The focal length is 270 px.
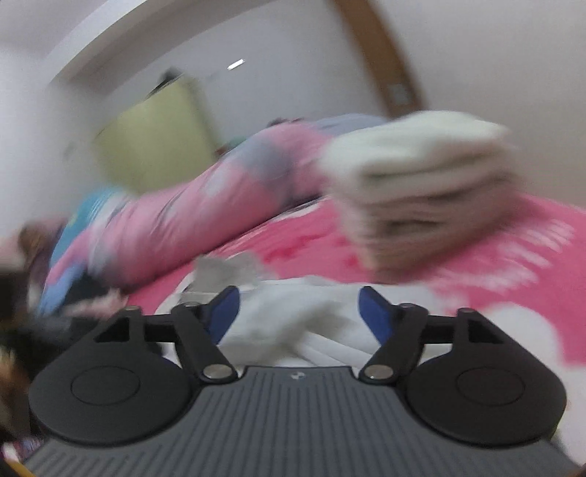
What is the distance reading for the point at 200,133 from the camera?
2161 mm

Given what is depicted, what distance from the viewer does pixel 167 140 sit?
6.996ft

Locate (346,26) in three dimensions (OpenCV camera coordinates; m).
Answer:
(0.470, -1.961, 2.091)

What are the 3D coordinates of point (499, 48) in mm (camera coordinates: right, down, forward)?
(863, -769, 728)

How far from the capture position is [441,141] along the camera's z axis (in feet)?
0.747

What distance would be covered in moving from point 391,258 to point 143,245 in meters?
0.709

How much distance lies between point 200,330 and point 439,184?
0.242m

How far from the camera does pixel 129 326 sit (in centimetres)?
7.9

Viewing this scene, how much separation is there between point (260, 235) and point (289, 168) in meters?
0.230

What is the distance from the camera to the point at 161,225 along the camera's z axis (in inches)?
28.86

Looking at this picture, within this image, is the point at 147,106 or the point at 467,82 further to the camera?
the point at 147,106

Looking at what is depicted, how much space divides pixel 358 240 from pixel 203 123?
2.378 metres

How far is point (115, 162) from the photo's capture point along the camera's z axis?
2.121 m

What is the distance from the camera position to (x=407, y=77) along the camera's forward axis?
1.675 m

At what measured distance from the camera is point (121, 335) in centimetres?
7.5

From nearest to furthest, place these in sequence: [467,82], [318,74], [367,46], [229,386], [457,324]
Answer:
[229,386] → [457,324] → [467,82] → [367,46] → [318,74]

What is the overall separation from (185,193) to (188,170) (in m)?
1.637

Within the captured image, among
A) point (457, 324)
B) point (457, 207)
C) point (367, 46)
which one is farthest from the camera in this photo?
point (367, 46)

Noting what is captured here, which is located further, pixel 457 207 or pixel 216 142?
pixel 216 142

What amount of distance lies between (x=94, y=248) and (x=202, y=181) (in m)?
0.427

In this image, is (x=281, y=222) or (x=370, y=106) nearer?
(x=281, y=222)

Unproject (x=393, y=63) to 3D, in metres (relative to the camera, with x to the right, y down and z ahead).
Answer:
(0.731, -1.262, 1.728)

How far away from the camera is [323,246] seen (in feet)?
1.662
